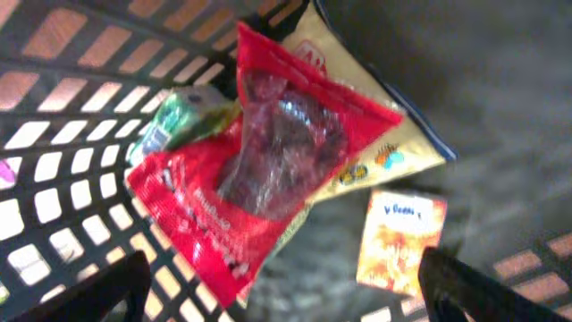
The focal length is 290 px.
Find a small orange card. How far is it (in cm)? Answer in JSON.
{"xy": [401, 241], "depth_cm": 20.6}
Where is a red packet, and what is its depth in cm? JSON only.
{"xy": [269, 170], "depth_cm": 16.2}
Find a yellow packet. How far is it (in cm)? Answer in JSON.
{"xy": [393, 144], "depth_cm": 17.3}
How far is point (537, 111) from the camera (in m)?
0.19
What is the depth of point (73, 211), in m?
0.21
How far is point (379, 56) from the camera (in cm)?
20.8
